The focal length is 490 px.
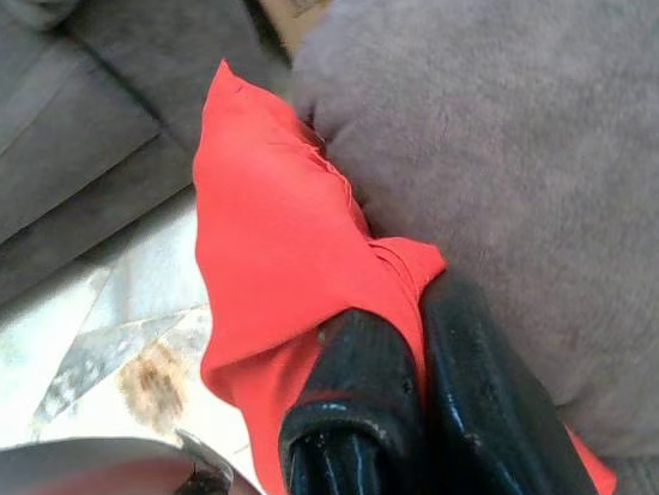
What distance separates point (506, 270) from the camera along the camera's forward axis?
164mm

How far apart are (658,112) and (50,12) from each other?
2.321 feet

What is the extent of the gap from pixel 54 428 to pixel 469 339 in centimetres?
102.8

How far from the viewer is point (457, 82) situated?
17.4cm

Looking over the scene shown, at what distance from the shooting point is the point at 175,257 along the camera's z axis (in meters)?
0.98

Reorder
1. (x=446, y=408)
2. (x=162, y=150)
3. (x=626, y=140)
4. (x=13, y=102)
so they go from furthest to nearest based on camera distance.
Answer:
(x=162, y=150) > (x=13, y=102) > (x=626, y=140) > (x=446, y=408)

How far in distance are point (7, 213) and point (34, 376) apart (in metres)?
0.35

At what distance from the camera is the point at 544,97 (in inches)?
6.25

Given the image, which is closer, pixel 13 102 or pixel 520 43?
pixel 520 43

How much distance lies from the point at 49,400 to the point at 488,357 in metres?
1.06

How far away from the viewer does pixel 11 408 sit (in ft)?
3.12

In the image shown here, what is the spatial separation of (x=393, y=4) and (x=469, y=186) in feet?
0.30

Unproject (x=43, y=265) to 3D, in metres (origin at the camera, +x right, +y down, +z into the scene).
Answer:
(-0.556, 0.035, 0.956)

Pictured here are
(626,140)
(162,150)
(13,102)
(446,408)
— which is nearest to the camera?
(446,408)

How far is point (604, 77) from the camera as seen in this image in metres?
0.15

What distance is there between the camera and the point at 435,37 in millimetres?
184

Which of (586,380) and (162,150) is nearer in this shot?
(586,380)

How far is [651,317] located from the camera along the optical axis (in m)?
0.15

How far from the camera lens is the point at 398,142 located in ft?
0.62

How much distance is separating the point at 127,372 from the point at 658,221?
2.992 ft

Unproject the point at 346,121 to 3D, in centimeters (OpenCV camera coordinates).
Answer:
(0.8, -5.5, 21.1)

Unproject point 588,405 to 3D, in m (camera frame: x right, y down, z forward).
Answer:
(0.089, 0.054, 0.163)

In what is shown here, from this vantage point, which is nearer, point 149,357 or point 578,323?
point 578,323
